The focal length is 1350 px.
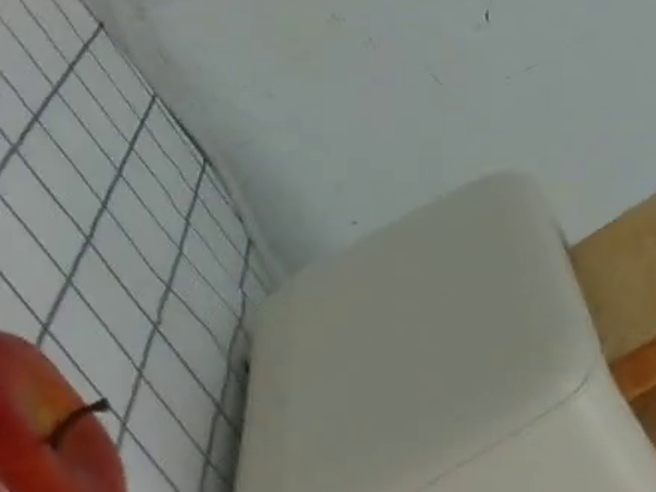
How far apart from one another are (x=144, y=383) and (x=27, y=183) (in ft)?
0.299

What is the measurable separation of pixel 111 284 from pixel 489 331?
0.527 feet

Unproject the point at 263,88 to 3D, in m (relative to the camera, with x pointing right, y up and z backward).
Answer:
(-0.037, 0.090, -0.782)

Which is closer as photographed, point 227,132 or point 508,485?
point 508,485

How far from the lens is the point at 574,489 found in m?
0.470

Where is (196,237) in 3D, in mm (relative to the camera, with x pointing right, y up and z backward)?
(-67, 5, -705)

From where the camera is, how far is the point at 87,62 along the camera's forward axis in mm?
690

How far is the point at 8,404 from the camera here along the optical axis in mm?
295

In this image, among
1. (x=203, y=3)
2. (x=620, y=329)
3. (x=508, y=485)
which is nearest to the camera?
(x=508, y=485)

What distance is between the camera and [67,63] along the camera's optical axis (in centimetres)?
66.3

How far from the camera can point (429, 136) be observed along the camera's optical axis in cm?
78.8

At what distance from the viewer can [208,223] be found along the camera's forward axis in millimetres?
739

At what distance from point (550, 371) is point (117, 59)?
1.193ft

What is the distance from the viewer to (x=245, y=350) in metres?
0.685

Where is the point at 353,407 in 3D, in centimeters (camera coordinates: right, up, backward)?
(1.0, -6.3, -52.6)

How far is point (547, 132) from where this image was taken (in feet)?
2.565

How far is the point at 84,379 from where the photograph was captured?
50.3 cm

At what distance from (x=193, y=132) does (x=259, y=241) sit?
0.242 ft

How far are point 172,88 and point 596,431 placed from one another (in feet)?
1.307

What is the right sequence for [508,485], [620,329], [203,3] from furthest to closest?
[203,3], [620,329], [508,485]

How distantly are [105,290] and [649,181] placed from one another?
1.192 ft
